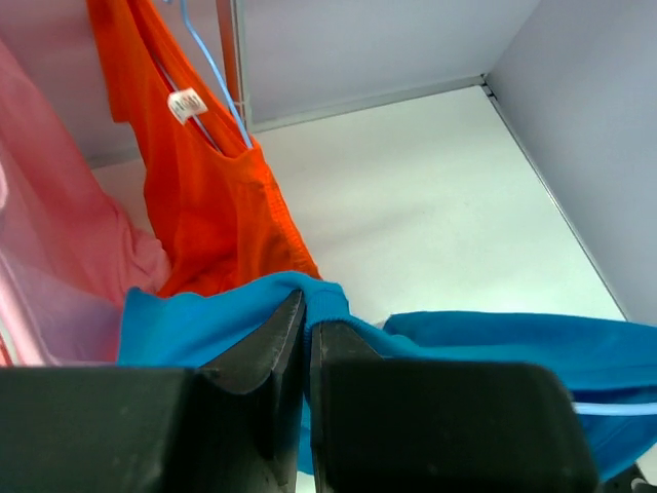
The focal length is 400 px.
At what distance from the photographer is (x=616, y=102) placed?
0.654 metres

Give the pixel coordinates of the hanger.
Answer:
[616, 408]

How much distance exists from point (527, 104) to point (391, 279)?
1.595 feet

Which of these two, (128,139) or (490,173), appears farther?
(490,173)

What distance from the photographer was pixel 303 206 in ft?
2.207

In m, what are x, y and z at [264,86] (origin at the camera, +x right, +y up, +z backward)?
(-0.100, 0.275, -0.664)

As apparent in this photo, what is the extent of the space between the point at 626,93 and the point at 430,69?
0.331 metres

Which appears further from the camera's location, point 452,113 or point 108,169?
point 452,113

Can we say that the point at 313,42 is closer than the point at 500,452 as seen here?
No

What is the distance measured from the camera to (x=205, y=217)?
0.533 metres

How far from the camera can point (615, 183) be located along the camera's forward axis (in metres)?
0.693

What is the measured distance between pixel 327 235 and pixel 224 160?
0.337 m

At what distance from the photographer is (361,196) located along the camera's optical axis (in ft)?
2.295

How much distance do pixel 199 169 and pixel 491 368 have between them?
0.428 m

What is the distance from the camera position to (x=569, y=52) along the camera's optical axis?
2.290ft

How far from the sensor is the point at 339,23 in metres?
0.599

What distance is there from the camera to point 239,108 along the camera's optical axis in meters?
0.393

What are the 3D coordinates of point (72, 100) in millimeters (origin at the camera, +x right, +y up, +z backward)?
(-340, 205, -534)
